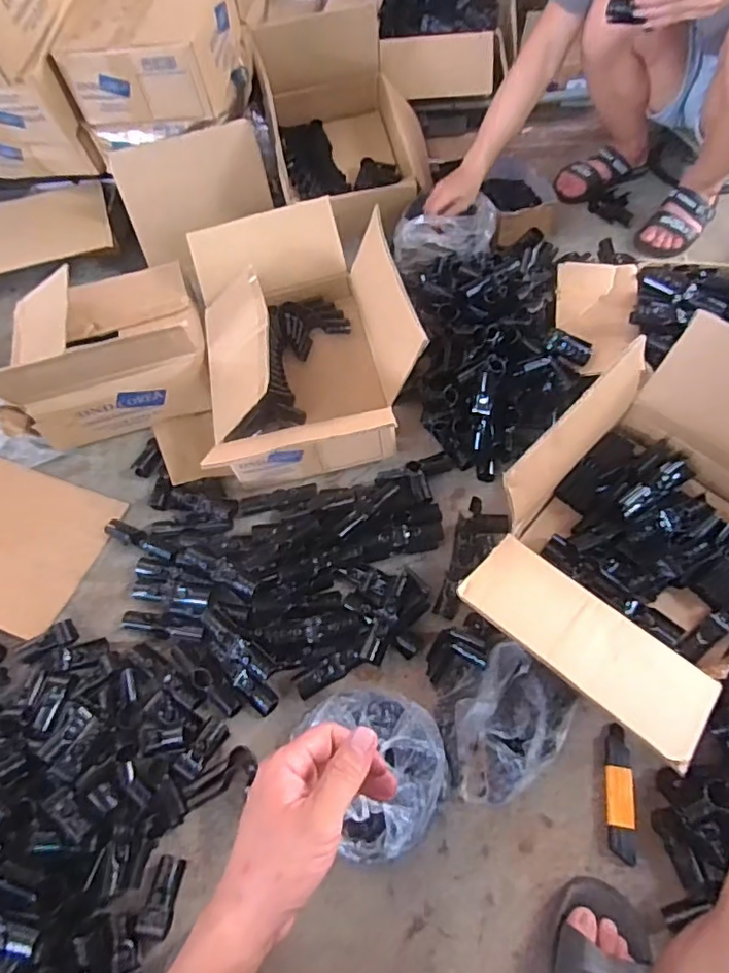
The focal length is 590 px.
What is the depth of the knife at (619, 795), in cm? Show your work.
Opposite edges: (617, 724), (622, 862)
Actual size across the line of sight ≈ 17.1 cm
Size in pixels = √((622 - 617)² + (862 - 724)²) = 138 px
Depth = focal length × actual size / size in pixels = 590 × 17.1 / 138 = 73.1 cm
